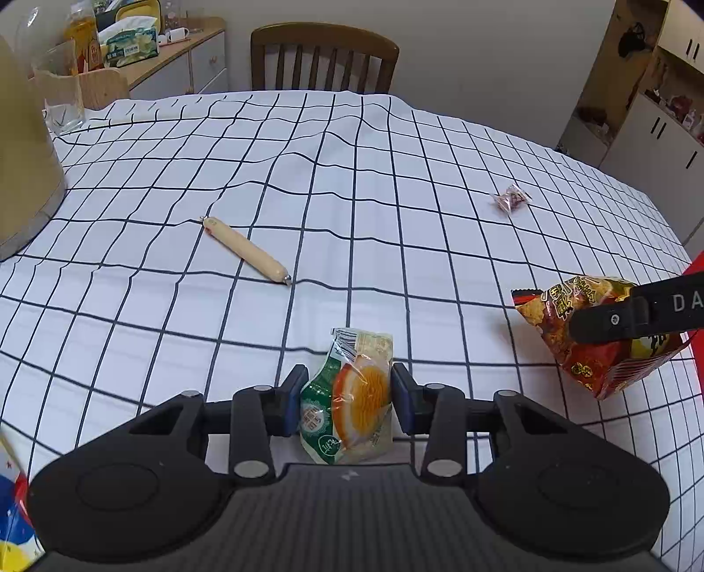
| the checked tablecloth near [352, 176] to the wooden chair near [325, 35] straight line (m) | 0.779 |
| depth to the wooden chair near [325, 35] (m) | 0.731 |
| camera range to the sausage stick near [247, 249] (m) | 0.210 |
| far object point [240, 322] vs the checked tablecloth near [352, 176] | checked tablecloth near [352, 176] |
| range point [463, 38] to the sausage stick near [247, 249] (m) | 1.031 |
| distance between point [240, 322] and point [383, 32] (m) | 1.000 |
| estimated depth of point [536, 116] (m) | 0.953 |
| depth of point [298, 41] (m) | 0.750 |
